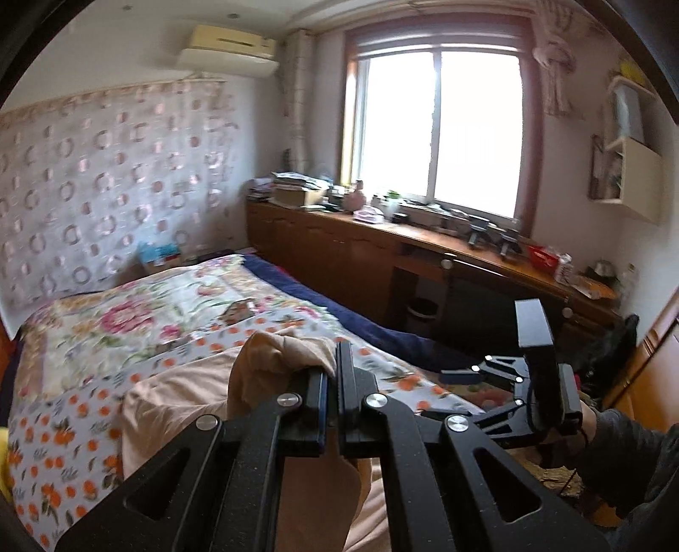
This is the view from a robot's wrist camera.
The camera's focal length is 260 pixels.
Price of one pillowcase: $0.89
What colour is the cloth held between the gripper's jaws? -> Peach or beige
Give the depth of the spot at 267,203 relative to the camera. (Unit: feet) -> About 6.2 ft.
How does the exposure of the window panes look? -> Overexposed, almost pure white
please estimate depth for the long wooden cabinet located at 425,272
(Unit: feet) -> About 4.1 ft.
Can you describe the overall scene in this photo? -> This is a lived-in bedroom with a bed covered in patterned bedding and a long wooden cabinet running beneath a window. Many small items are laid out along the cabinet top. In the foreground, a dark gripper holds a piece of cloth over the bed, and another gripper device is visible at the right.
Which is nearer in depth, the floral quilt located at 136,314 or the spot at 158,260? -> The floral quilt located at 136,314.
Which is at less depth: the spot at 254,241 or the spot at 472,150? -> The spot at 472,150.
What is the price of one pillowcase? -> $0.89
